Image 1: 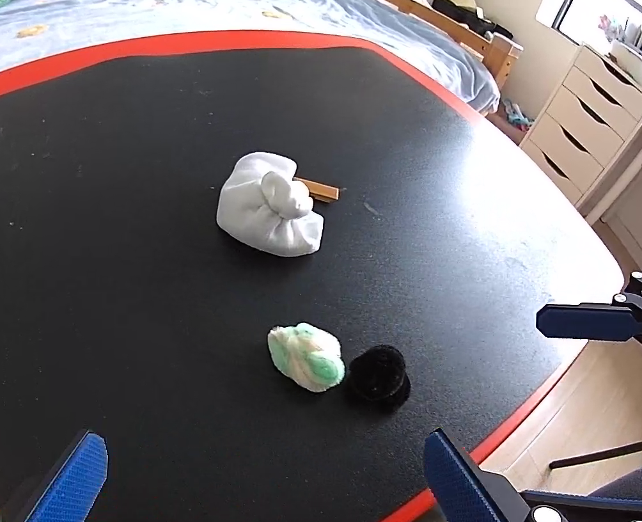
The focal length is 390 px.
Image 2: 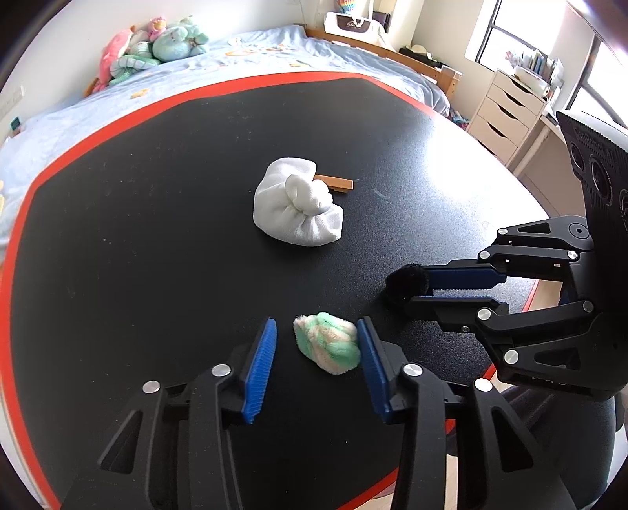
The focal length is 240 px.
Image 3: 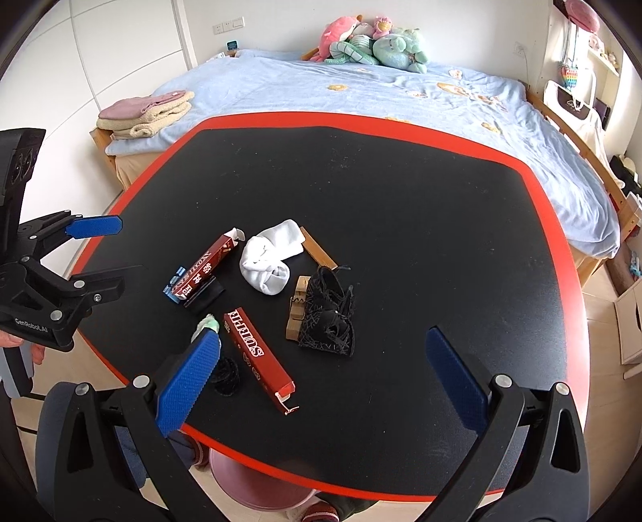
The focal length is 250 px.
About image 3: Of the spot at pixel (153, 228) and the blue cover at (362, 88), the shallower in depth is the spot at pixel (153, 228).
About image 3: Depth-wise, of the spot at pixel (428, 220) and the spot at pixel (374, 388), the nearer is the spot at pixel (374, 388).
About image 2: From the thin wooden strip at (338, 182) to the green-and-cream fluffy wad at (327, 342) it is 12.8 cm.
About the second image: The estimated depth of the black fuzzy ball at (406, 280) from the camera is 13.2 cm.
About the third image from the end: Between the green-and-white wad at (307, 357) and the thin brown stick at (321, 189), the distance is 13.0 cm.
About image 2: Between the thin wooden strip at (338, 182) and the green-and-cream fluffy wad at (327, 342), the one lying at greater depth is the thin wooden strip.
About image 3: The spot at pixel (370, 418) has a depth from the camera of 15.2 cm.
